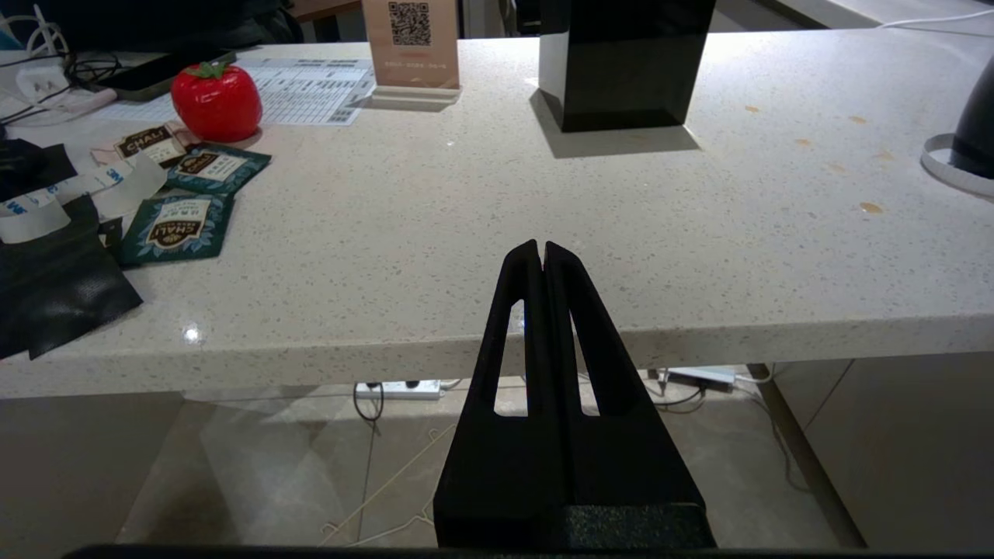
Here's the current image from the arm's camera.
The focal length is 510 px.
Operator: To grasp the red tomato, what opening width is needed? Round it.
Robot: 7 centimetres.
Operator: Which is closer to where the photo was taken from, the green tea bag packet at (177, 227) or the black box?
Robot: The green tea bag packet.
